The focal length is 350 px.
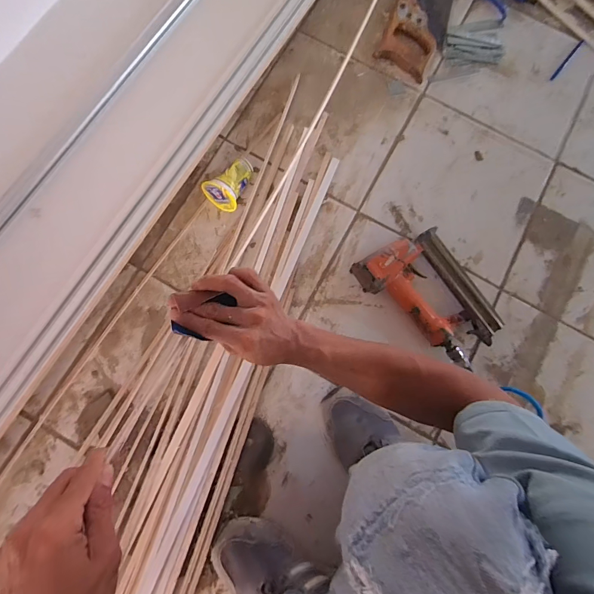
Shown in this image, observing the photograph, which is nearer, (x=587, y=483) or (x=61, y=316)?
(x=587, y=483)

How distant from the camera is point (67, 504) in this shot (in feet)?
0.890

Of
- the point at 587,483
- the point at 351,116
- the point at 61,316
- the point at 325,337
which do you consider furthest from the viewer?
the point at 351,116

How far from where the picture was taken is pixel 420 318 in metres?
0.632

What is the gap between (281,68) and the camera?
69.7cm

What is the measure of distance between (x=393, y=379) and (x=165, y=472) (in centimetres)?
39.8

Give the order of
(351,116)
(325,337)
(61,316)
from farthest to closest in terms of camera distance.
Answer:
(351,116) → (61,316) → (325,337)

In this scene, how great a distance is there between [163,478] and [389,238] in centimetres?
56.5

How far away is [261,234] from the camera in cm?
64.3

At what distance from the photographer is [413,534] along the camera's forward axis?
0.676 feet

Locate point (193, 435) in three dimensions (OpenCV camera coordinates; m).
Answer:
(-0.171, 0.222, 0.589)

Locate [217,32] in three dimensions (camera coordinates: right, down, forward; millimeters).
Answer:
(-146, -486, 595)

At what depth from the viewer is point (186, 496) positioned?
22.84 inches

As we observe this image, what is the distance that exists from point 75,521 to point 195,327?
182 millimetres

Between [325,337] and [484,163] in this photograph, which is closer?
[325,337]

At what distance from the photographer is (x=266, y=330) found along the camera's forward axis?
1.282 ft

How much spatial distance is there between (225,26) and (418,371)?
0.665 m

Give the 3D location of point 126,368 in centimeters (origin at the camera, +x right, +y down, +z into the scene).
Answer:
(-29.5, 12.0, 60.6)

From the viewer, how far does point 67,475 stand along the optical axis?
294 mm

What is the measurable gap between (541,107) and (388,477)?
2.793 ft

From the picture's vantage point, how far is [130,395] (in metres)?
0.597

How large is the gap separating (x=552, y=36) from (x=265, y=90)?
24.98 inches
